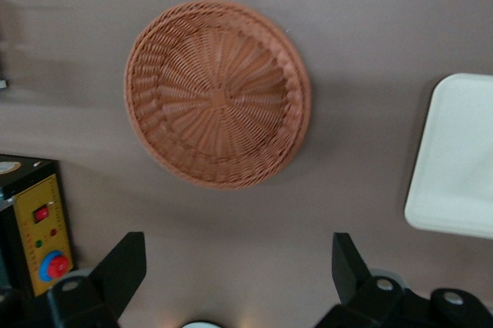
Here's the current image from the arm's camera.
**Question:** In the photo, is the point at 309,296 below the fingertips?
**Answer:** Yes.

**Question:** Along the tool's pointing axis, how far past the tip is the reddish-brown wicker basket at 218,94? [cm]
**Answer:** 37.8 cm.

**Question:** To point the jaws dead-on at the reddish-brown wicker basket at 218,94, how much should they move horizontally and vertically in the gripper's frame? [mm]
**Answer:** Left: 63 mm; up: 58 mm.

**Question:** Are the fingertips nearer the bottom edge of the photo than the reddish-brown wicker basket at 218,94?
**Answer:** Yes.

